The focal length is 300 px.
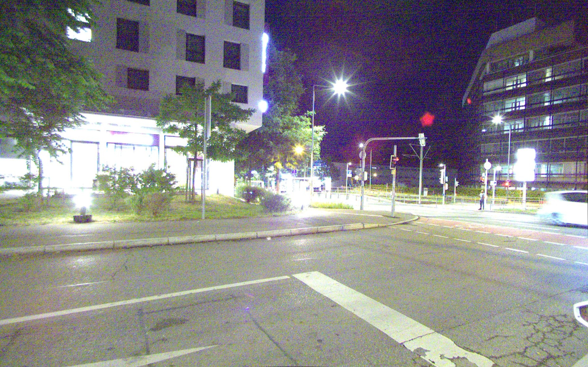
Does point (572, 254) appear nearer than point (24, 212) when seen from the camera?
Yes

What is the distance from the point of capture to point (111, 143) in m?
18.5

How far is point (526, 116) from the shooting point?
52.5 metres

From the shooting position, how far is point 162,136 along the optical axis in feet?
64.5

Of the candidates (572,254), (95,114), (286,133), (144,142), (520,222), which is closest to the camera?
(572,254)

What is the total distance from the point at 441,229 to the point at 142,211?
1030 cm

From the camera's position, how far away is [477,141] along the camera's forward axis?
58.7 meters

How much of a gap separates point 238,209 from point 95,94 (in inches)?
239

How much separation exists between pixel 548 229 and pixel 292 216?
9.41m

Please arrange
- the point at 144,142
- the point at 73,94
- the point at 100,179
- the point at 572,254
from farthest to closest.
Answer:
the point at 144,142 > the point at 100,179 > the point at 73,94 > the point at 572,254

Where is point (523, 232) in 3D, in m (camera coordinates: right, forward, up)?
(7.64, 10.14, -1.51)

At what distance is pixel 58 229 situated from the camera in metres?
6.82

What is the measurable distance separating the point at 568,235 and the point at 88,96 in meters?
15.4

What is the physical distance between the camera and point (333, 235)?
8470 mm

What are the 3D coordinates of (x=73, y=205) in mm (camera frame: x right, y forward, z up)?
(-7865, 10650, -684)

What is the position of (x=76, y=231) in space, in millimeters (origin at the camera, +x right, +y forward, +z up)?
(-4897, 6724, -988)

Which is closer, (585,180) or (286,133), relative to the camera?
(286,133)

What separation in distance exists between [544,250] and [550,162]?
201 feet

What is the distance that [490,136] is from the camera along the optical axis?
5661 cm

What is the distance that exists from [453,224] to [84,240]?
12068 millimetres

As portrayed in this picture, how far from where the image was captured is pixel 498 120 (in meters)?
55.9

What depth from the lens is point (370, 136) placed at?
2250 centimetres

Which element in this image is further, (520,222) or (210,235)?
(520,222)
